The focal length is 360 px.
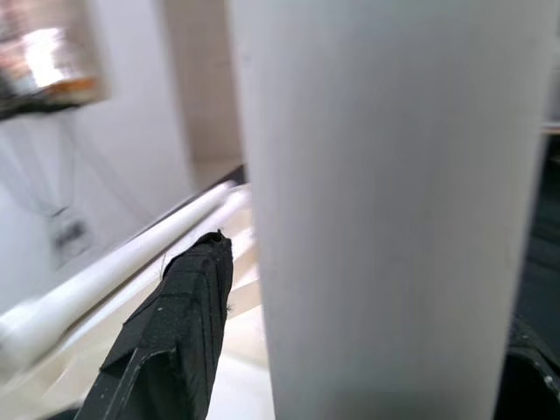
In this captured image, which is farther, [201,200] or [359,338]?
[201,200]

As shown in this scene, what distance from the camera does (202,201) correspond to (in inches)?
22.04

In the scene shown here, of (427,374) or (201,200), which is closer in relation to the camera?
(427,374)

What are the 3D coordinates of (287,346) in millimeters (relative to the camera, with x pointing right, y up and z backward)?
(1, -24, -61)

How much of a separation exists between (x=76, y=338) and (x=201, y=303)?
360mm

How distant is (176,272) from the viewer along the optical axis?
0.08 m

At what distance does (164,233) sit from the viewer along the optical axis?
48.6 centimetres

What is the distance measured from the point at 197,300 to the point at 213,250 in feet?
0.07

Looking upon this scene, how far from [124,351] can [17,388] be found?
33.9 cm

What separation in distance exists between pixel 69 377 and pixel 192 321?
32.6 cm

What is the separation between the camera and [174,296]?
7.0cm

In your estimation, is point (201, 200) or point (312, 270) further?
point (201, 200)

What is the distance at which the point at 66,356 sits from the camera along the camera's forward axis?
334 mm

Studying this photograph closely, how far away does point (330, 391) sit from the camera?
0.06 m

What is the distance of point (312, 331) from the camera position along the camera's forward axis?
0.06 metres

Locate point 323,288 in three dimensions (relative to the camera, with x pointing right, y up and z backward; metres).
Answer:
(0.007, -0.013, -0.055)

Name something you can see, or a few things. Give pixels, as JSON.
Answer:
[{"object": "leg", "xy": [385, 210]}]

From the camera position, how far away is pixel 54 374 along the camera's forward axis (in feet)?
1.04
